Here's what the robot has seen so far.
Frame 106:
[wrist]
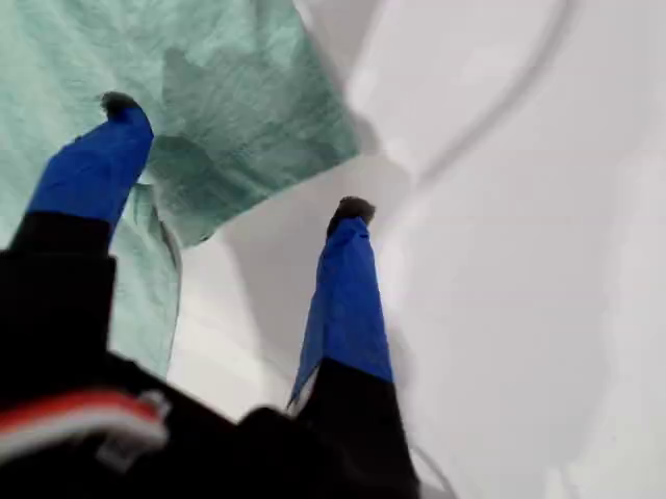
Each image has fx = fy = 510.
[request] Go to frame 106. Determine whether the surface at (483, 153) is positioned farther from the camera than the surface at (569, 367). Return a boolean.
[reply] False
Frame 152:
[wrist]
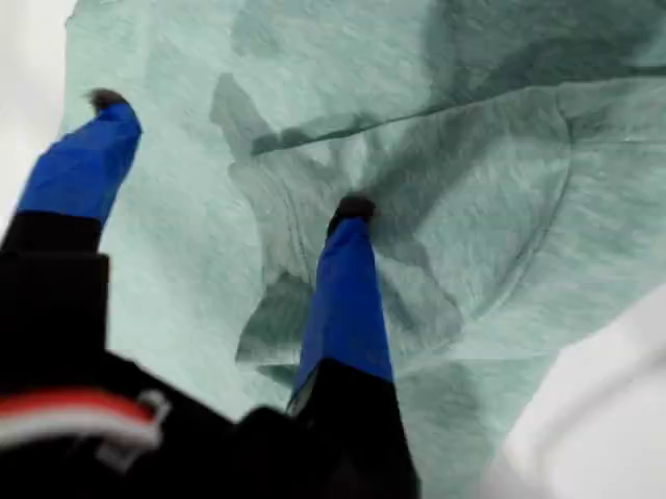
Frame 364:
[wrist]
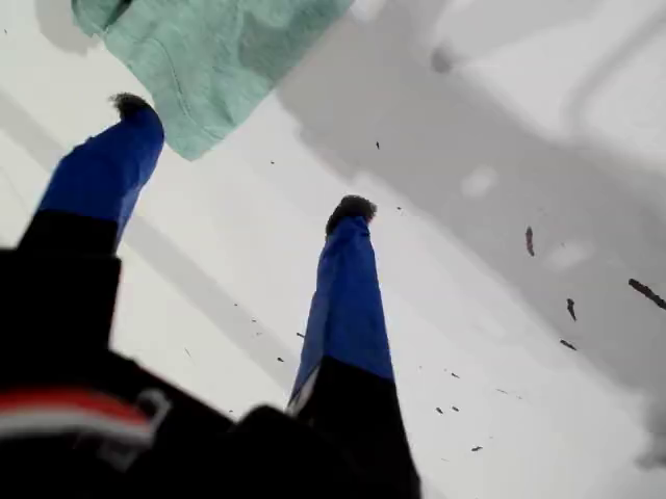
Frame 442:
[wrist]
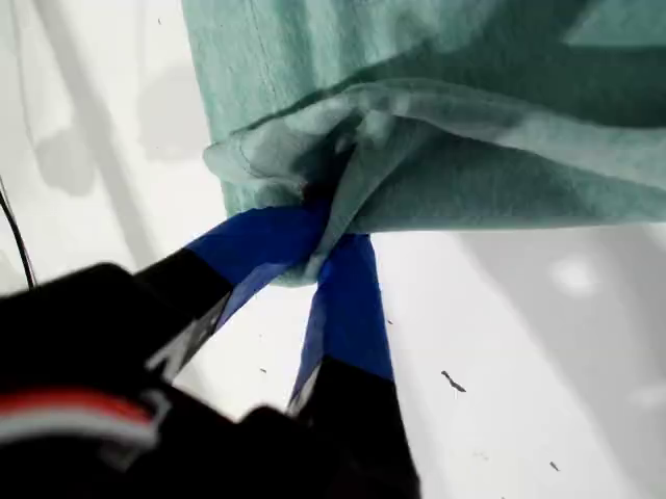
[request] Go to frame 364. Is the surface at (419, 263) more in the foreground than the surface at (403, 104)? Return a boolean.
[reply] False
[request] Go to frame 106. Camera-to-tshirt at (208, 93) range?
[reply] About 18.5 centimeters.
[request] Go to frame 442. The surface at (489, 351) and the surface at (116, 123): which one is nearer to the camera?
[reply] The surface at (489, 351).
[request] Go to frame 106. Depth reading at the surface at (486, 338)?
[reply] About 21.3 centimeters.
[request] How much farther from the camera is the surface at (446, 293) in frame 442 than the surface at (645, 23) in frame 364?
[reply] 5.9 centimeters.
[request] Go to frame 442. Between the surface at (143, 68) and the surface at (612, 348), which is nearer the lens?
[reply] The surface at (612, 348).
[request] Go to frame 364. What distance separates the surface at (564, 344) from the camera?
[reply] About 19.0 centimeters.
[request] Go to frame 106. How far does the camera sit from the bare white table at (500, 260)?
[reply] About 19.3 centimeters.
